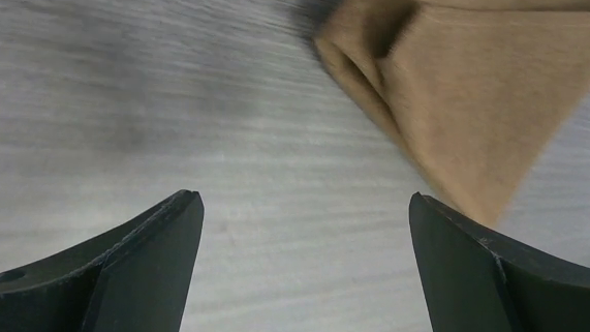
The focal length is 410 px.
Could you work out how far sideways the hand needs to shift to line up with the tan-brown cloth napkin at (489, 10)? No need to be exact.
right: 0.11 meters
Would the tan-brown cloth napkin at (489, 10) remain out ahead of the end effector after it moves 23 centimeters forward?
no
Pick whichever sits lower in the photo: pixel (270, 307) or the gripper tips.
pixel (270, 307)
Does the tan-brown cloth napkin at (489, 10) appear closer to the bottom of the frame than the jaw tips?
no
